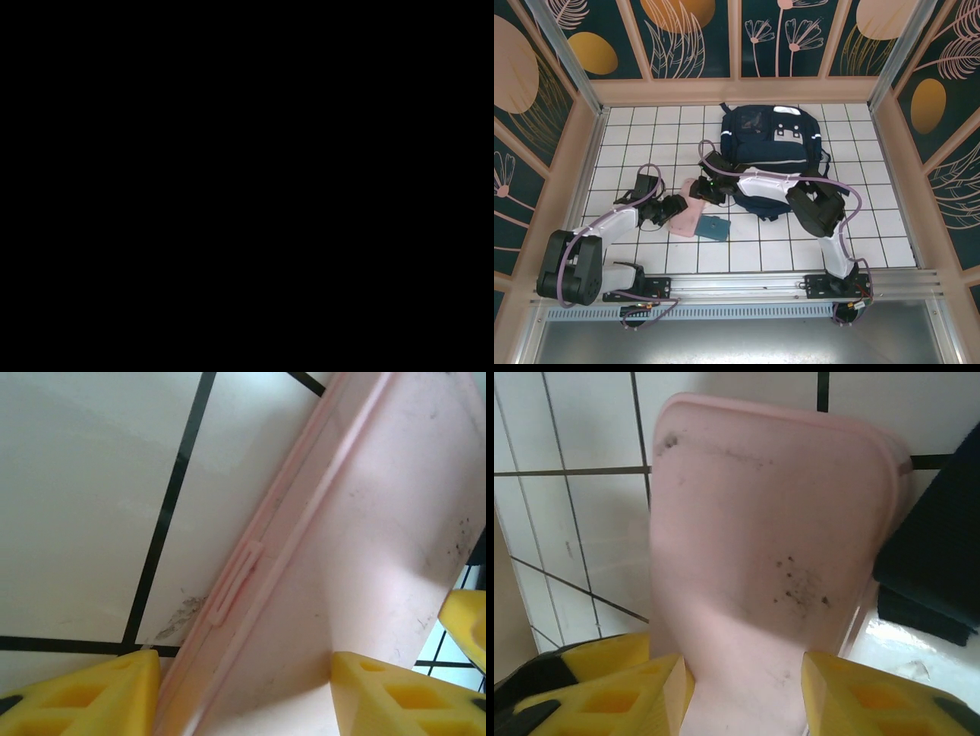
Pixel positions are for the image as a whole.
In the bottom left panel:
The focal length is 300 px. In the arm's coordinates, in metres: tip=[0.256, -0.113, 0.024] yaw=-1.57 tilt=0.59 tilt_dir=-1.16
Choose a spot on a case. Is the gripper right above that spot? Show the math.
Case: pixel (364, 561)
Going straight down, the gripper lands at: (246, 665)
Gap right in the picture ≈ 0.034 m
Gap up in the picture ≈ 0.032 m
Picture right, in the arm's axes = (cos(yaw), sin(yaw)) = (cos(-1.57), sin(-1.57)) = (0.001, -1.000)
Picture up, in the arm's axes = (-sin(yaw), cos(yaw)) = (1.000, 0.001)
Move = gap right * picture right + gap up * picture up = 0.034 * (0.001, -1.000) + 0.032 * (1.000, 0.001) = (0.032, -0.034) m
Target = tip + move = (0.256, -0.113) + (0.032, -0.034) = (0.288, -0.147) m
Length of the move = sqrt(0.032^2 + (-0.034)^2) = 0.047 m
Lined up (within 0.02 m)? 0.047 >= 0.02, so no
